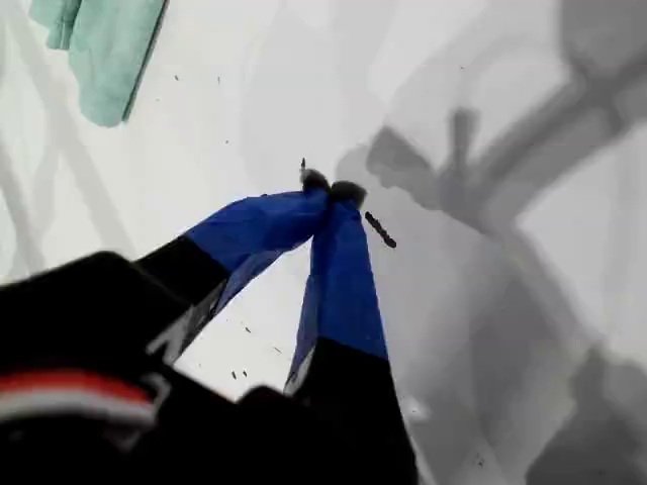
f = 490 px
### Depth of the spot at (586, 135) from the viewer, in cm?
13.4 centimeters

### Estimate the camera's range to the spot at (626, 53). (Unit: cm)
12.5 centimeters

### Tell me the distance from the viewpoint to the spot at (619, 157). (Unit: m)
0.130 meters

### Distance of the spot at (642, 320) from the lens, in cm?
13.3 centimeters

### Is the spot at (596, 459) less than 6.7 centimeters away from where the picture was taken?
no

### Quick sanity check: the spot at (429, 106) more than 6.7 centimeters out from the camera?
yes

